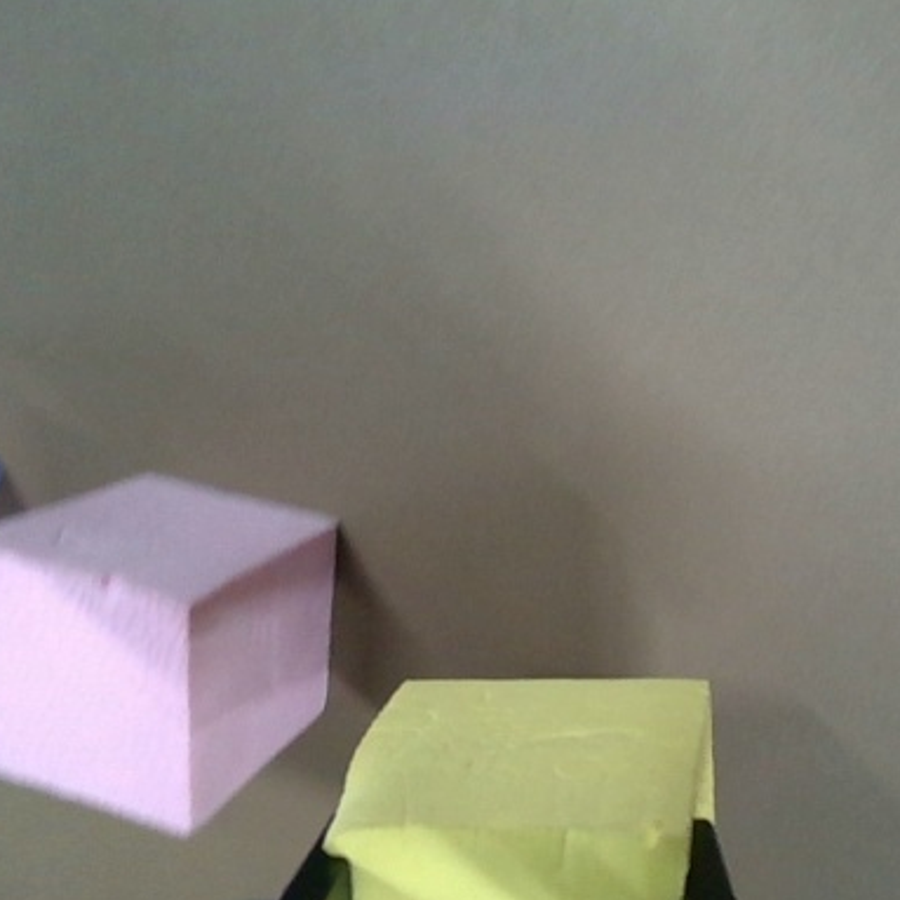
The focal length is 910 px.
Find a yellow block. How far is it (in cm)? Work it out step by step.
Position in the image: (511, 830)
Edge pixels: (353, 890), (682, 890)
Apparent span = 682 - 353 = 329 px
Actual span ≈ 4.9 cm
Distance from the camera = focal length × actual span / apparent span = 910 × 4.9 / 329 = 13.6 cm
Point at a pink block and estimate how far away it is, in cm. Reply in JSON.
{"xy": [144, 619], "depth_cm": 19.1}
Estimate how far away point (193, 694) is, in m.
0.197
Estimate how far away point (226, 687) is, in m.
0.209
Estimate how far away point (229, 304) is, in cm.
23.2
